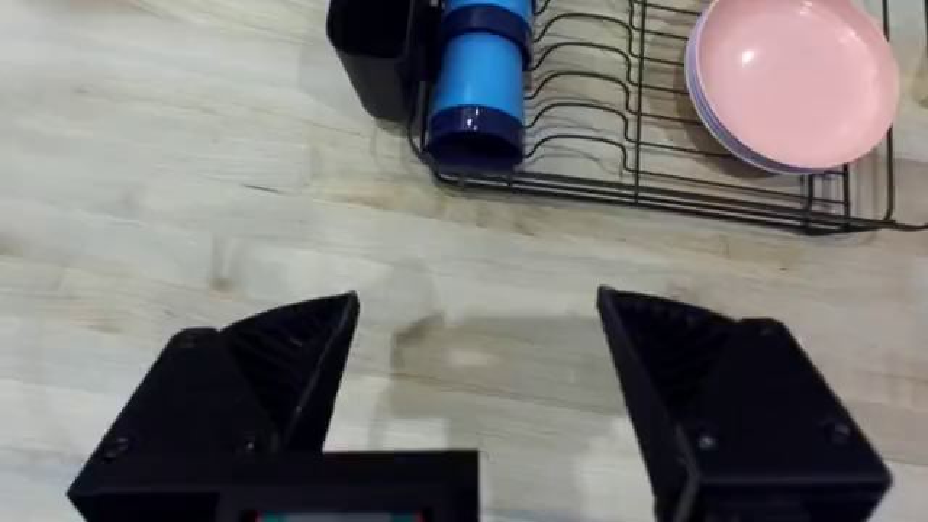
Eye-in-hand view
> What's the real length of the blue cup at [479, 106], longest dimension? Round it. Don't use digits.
Four inches.
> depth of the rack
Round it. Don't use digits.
Nineteen inches.
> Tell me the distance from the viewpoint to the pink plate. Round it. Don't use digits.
Eighteen inches.
